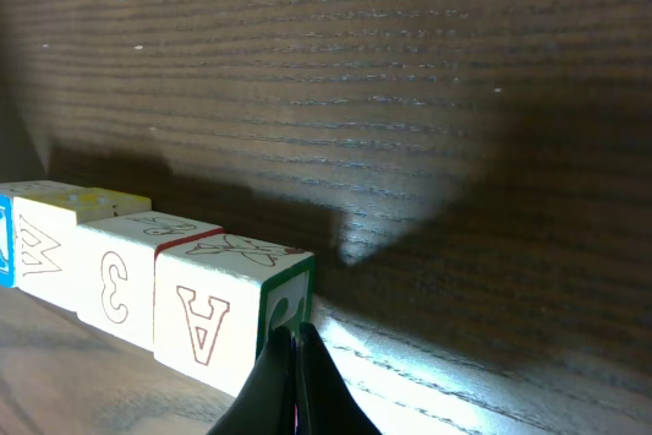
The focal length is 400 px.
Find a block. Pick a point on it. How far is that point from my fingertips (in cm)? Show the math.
Where the fingertips would meet: at (285, 358), depth ≈ 9.5 cm
Block: at (234, 279), depth ≈ 8.5 cm
Ahead = object depth - fingertip depth = 8.5 - 9.5 = -1.0 cm
Right of the fingertips ≈ -1.1 cm
Down from the fingertips ≈ -2.0 cm
Straight-line distance = √(ahead² + right² + down²) = √((-1.0)² + (-1.1)² + (-2.0)²) = 2.5 cm
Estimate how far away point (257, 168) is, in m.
0.114
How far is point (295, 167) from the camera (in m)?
0.108
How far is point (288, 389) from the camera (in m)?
0.067
